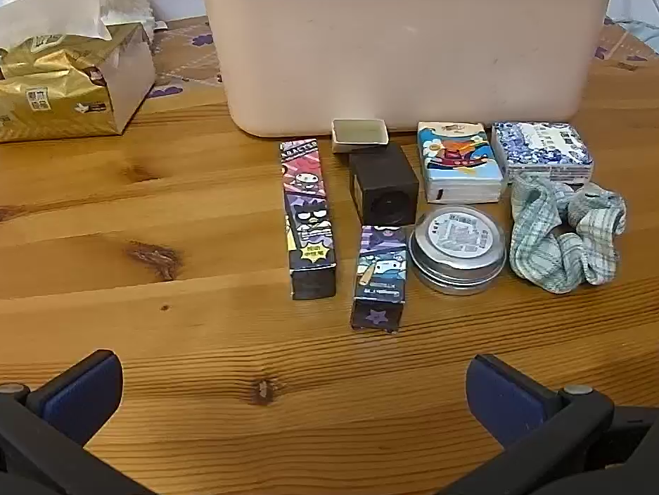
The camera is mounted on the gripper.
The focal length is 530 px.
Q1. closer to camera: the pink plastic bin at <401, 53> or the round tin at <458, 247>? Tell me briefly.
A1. Looks like the round tin.

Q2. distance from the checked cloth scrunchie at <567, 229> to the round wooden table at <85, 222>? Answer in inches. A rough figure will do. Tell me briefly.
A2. Roughly 12 inches in a straight line.

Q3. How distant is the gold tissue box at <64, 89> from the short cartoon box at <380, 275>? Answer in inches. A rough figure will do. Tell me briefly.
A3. The distance is about 11 inches.

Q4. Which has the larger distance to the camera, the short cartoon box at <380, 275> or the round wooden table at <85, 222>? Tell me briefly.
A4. The round wooden table, it's more distant.

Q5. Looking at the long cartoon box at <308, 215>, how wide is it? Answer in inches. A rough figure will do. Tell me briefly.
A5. Somewhere near 1 inch.

